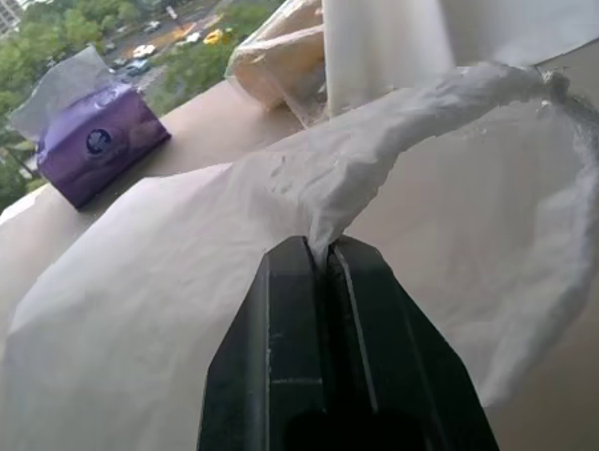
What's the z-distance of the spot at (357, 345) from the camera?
6.6 centimetres
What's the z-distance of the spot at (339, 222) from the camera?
9.2 centimetres
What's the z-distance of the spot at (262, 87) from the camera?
46.2 centimetres
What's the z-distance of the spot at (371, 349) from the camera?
6.5 centimetres
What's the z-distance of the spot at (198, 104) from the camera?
58.6 centimetres
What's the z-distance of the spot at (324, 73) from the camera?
40.6 centimetres
